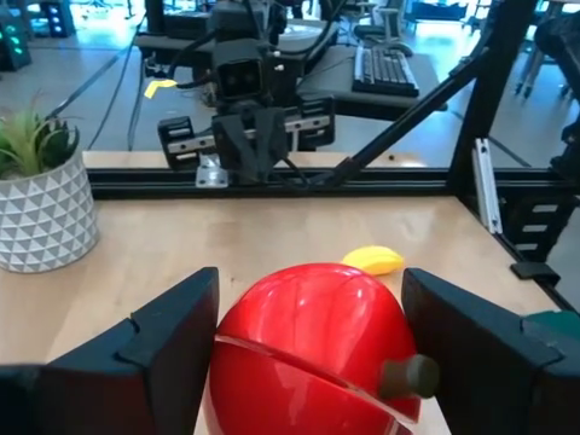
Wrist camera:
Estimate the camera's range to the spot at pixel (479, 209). 613 mm
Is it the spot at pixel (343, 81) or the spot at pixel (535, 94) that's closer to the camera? the spot at pixel (343, 81)
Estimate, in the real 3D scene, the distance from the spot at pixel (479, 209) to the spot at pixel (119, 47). 4529 mm
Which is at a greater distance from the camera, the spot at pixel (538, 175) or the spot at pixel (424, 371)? the spot at pixel (538, 175)
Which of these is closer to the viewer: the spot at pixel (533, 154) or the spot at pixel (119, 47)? the spot at pixel (533, 154)
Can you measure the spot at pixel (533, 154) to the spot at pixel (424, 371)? 3183 mm
